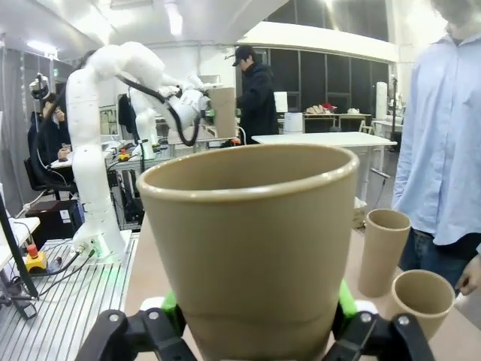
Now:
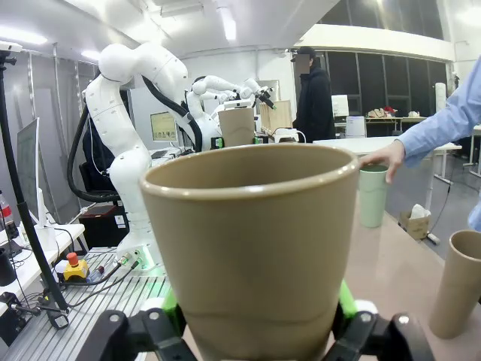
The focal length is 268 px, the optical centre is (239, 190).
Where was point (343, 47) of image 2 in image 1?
[286, 45]
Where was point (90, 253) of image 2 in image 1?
[46, 246]
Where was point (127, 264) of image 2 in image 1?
[84, 253]
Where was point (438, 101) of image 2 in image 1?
[378, 99]
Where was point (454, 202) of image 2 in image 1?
[389, 193]
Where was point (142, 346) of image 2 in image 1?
on the gripper
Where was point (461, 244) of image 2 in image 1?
[379, 220]
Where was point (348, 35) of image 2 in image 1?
[292, 34]
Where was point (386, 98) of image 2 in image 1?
[326, 95]
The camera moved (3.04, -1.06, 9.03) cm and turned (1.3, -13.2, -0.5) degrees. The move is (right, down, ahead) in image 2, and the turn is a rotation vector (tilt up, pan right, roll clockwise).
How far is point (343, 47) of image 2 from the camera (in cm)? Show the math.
In image 1: (286, 45)
Lens distortion: too large to triangulate
Depth ≈ 511.3 cm
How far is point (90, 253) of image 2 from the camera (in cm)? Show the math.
In image 1: (46, 246)
Lens distortion: too large to triangulate
Depth ≈ 98.2 cm
